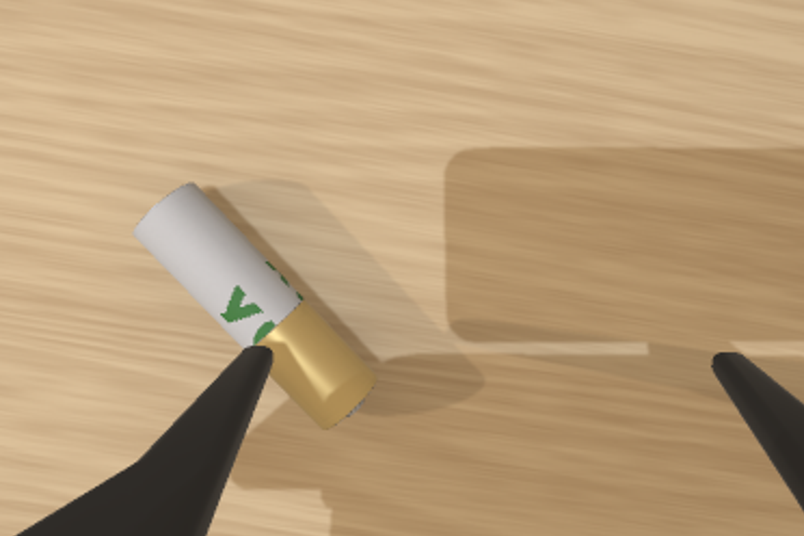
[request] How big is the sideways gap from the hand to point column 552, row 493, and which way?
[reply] 1.5 centimetres right
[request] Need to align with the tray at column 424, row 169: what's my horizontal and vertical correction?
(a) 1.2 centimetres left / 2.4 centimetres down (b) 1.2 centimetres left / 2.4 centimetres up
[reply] (b)
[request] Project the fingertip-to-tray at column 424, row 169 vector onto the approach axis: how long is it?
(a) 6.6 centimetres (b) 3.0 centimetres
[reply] (b)
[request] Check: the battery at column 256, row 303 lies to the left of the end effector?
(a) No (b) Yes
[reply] (b)
